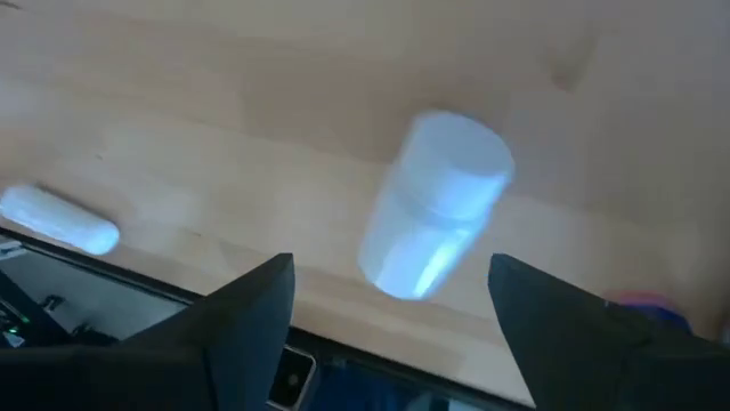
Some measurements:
Compute the norm of the vector from point [398, 72] to point [338, 135]. (in m)
approx 0.039 m
Compute the norm of the vector from point [698, 30] to point [537, 178]. (in m)
approx 0.059 m
Compute the norm of the vector from point [266, 357] to point [232, 23]. (in m)
approx 0.118 m
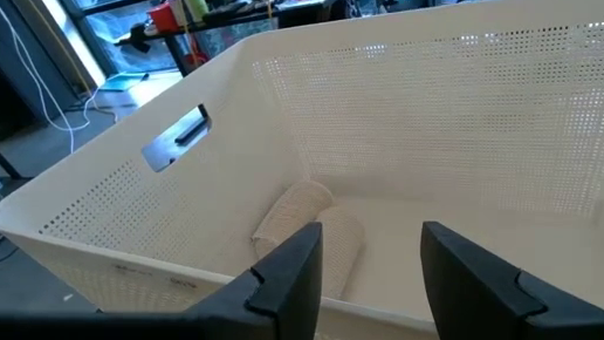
Compute the norm of the vector from point [278, 256] to point [340, 164]. (in m)
approx 0.377 m
Compute the norm of the vector from point [244, 156] to point [491, 83]. (in m)
approx 0.251 m
Compute the norm of the vector from point [426, 80] to point [215, 230]. (in m)
approx 0.247 m
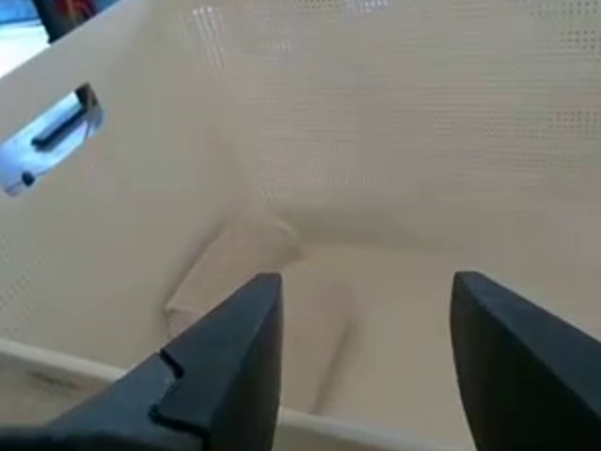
Compute the norm of the vector from point [270, 114] to point [456, 60]. (in m)
approx 0.134 m
Compute the norm of the vector from point [244, 200] to point [26, 38]. (in m)
approx 3.914 m
Compute the norm of the vector from point [14, 44] to point [520, 342]. (in m)
approx 4.296 m
